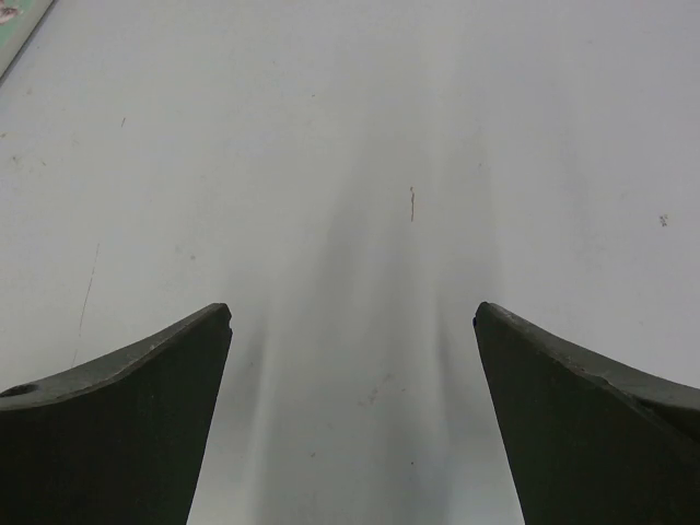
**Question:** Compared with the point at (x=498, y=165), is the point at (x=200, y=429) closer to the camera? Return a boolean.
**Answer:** True

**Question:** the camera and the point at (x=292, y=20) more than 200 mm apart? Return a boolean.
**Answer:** True

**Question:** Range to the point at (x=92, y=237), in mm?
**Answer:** 282 mm

